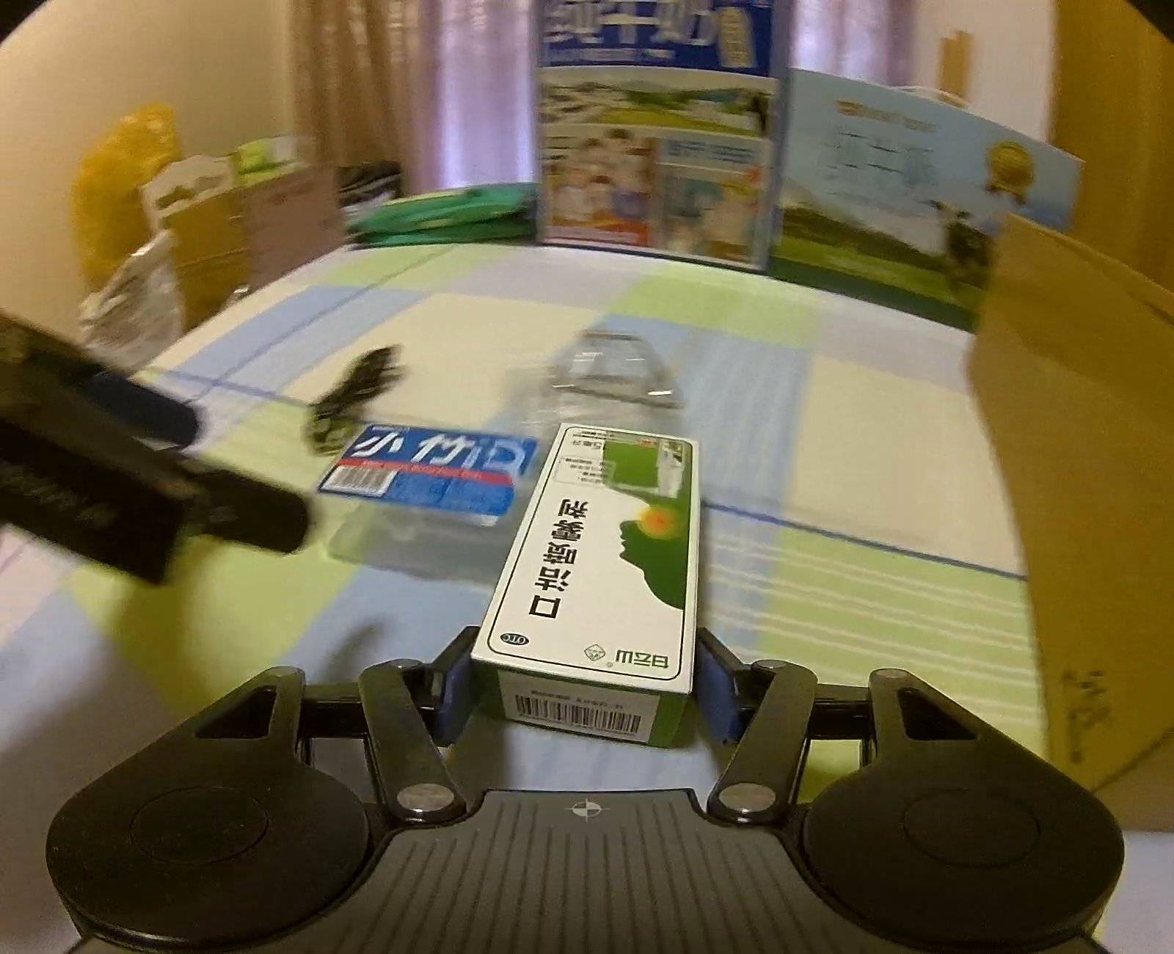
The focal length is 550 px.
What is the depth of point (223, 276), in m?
0.892
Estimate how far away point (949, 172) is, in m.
0.308
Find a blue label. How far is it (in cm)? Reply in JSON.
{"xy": [458, 472], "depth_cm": 18.7}
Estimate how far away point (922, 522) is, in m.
0.209
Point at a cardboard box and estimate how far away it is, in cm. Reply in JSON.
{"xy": [588, 630], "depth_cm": 12.3}
